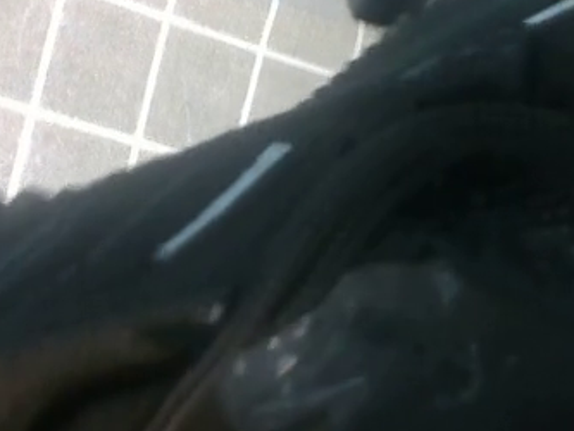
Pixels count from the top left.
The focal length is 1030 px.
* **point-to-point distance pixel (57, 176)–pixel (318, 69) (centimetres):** 11.2
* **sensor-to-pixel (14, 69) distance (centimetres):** 36.3
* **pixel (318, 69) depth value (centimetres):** 41.2
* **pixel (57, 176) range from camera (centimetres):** 36.8
